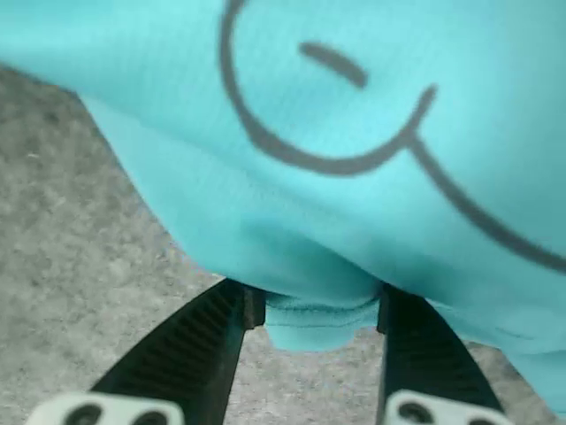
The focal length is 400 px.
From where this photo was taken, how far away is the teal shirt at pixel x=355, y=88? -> 8.5 cm
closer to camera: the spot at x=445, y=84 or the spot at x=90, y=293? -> The spot at x=445, y=84
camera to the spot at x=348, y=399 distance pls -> 14.6 cm
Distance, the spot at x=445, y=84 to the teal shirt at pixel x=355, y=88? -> 1.8 cm
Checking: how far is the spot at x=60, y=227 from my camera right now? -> 11.4 cm
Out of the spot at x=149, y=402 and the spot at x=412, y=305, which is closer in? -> The spot at x=149, y=402
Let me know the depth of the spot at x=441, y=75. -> 8.1 cm
